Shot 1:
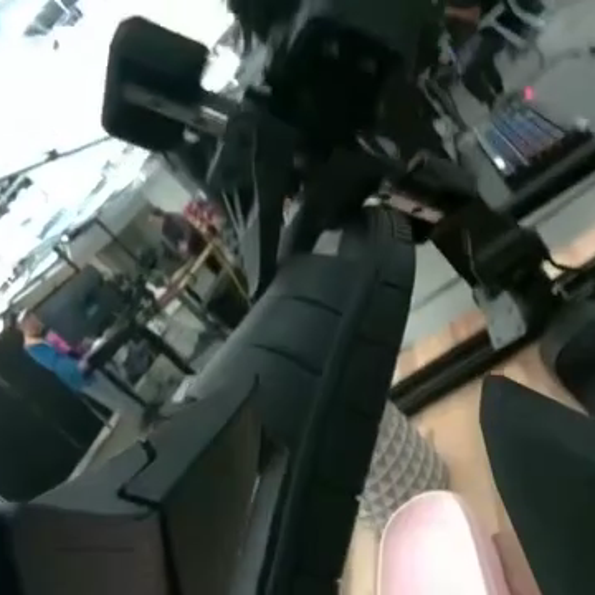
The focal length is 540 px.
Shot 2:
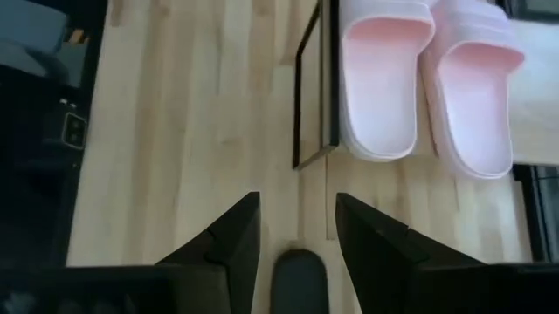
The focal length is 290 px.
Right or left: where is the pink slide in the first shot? Right.
